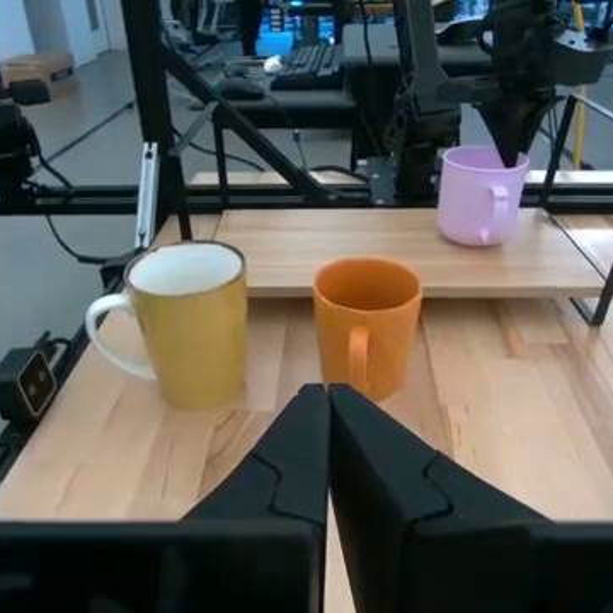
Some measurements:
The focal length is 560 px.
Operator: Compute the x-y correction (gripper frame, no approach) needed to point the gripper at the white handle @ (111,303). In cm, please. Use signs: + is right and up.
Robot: -14.0, -8.9
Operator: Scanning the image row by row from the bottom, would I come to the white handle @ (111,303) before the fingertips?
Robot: no
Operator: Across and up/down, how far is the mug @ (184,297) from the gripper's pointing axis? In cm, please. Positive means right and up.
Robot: -8.0, -7.7
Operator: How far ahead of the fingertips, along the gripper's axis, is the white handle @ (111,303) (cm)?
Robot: 30.6
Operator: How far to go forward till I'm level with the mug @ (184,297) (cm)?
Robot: 28.7
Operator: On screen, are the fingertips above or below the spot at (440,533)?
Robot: above
